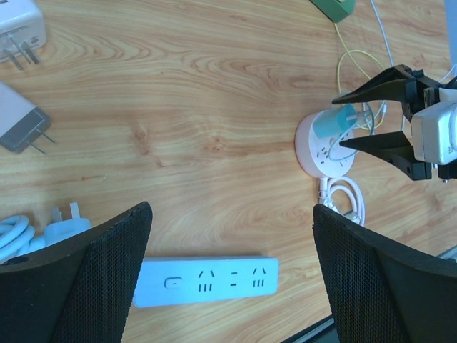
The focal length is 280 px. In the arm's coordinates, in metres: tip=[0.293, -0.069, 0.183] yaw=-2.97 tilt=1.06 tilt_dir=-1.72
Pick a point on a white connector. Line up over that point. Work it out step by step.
White connector: pixel (23, 31)
Going straight down, the gripper lands at: (153, 208)
Error right in the image ~ -0.118 m
Error up in the image ~ 0.139 m
Image right, in the arm's axes = (cos(yaw), sin(yaw)) = (cos(-2.97), sin(-2.97)) = (-0.985, -0.171)
Image up, in the arm's axes = (-sin(yaw), cos(yaw)) = (0.171, -0.985)
Move = error right * image right + error up * image up = -0.118 * (-0.985, -0.171) + 0.139 * (0.171, -0.985) = (0.140, -0.117) m
Goal = tip + move = (0.293, -0.069) + (0.140, -0.117) = (0.433, -0.186) m
Length of the move = sqrt(0.140**2 + (-0.117)**2) = 0.182 m
Lined up already (within 0.02 m)? 0.182 >= 0.02, so no
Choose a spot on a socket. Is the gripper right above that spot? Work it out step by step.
Socket: pixel (168, 280)
Going straight down, the gripper lands at: (153, 208)
Error right in the image ~ 0.012 m
Error up in the image ~ -0.071 m
Image right, in the arm's axes = (cos(yaw), sin(yaw)) = (cos(-2.97), sin(-2.97)) = (-0.985, -0.171)
Image up, in the arm's axes = (-sin(yaw), cos(yaw)) = (0.171, -0.985)
Move = error right * image right + error up * image up = 0.012 * (-0.985, -0.171) + (-0.071) * (0.171, -0.985) = (-0.024, 0.068) m
Goal = tip + move = (0.293, -0.069) + (-0.024, 0.068) = (0.269, -0.001) m
Length of the move = sqrt((-0.024)**2 + 0.068**2) = 0.072 m
Lined up (within 0.02 m)? 0.072 >= 0.02, so no
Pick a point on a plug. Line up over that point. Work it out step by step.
Plug: pixel (61, 230)
Going straight down, the gripper lands at: (153, 208)
Error right in the image ~ -0.083 m
Error up in the image ~ -0.018 m
Image right, in the arm's axes = (cos(yaw), sin(yaw)) = (cos(-2.97), sin(-2.97)) = (-0.985, -0.171)
Image up, in the arm's axes = (-sin(yaw), cos(yaw)) = (0.171, -0.985)
Move = error right * image right + error up * image up = -0.083 * (-0.985, -0.171) + (-0.018) * (0.171, -0.985) = (0.079, 0.032) m
Goal = tip + move = (0.293, -0.069) + (0.079, 0.032) = (0.372, -0.037) m
Length of the move = sqrt(0.079**2 + 0.032**2) = 0.085 m
Lined up already (within 0.02 m)? 0.085 >= 0.02, so no
